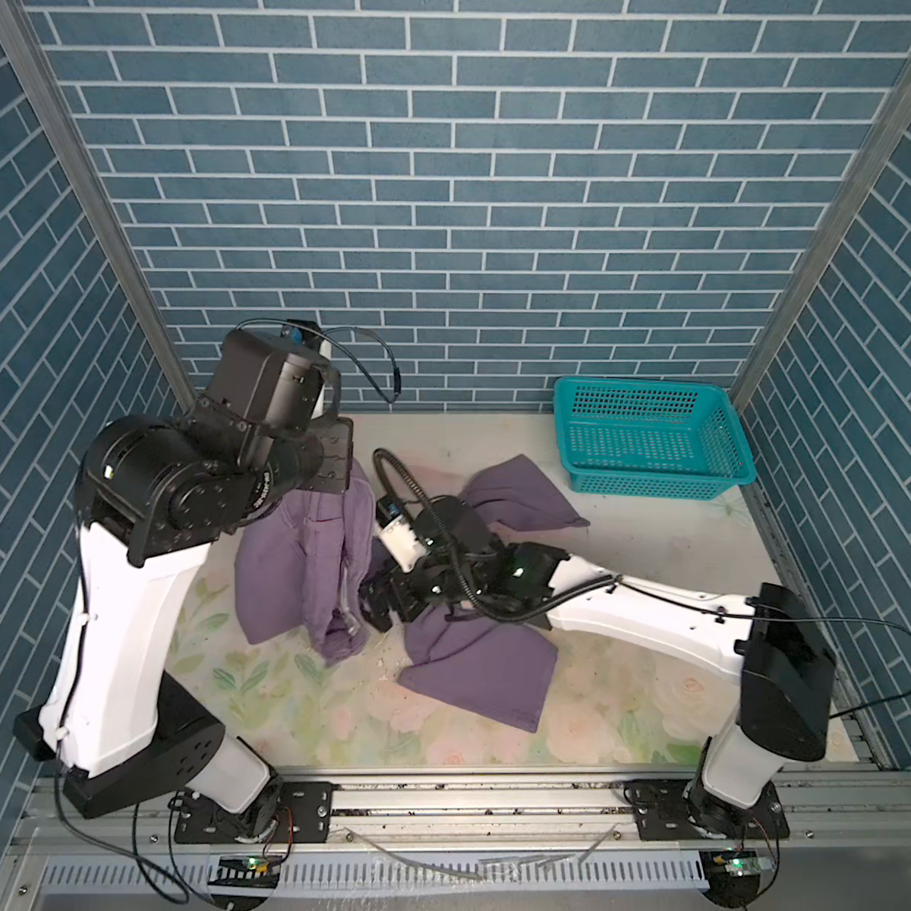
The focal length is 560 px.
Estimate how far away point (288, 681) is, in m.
0.865
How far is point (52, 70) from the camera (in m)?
0.767
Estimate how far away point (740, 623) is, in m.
0.469
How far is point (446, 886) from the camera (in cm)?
70.5
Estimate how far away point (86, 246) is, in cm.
89.4
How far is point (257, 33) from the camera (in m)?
0.734
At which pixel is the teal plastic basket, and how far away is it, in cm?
(616, 438), 118.9 cm
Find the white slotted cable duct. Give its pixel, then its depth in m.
(649, 871), 0.715 m
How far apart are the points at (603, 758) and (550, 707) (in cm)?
9.7
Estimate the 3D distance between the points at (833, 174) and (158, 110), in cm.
103.1
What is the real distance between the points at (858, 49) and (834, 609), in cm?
84.0
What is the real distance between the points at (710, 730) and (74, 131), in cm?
128.5
